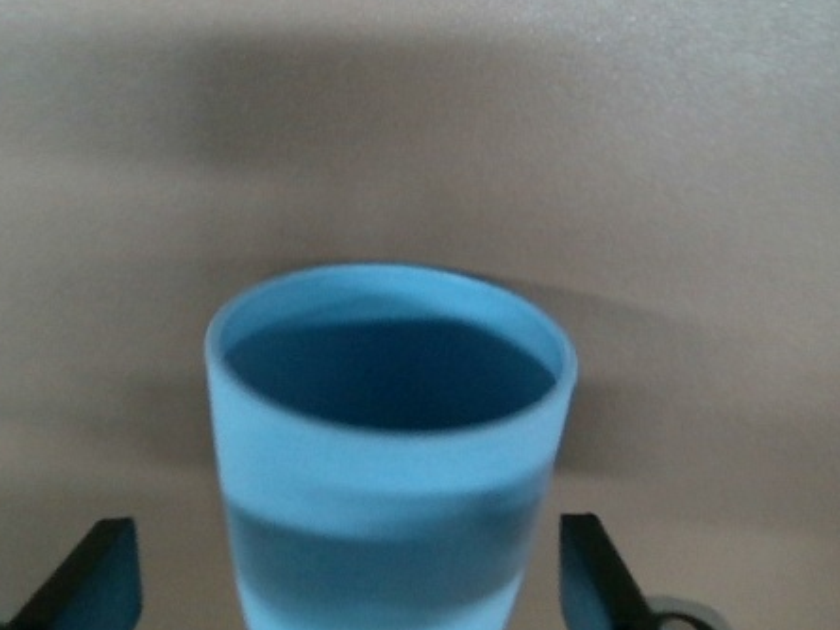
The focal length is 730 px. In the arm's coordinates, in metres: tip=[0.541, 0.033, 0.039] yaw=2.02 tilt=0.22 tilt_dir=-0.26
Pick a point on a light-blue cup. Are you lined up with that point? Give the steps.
Light-blue cup: at (387, 398)
Where the gripper would land: (351, 534)
Error right in the image ≈ 0.003 m
Error up in the image ≈ 0.015 m
Image right, in the arm's axes = (cos(yaw), sin(yaw)) = (cos(2.02), sin(2.02)) = (-0.434, 0.901)
Image up, in the arm's axes = (-sin(yaw), cos(yaw)) = (-0.901, -0.434)
Move = error right × image right + error up × image up = 0.003 × (-0.434, 0.901) + 0.015 × (-0.901, -0.434) = (-0.015, -0.004) m
New position = tip + move = (0.541, 0.033) + (-0.015, -0.004) = (0.526, 0.029) m
Distance to move = √((-0.015)² + (-0.004)²) = 0.016 m
Lined up (within 0.02 m)? 0.016 < 0.02, so yes
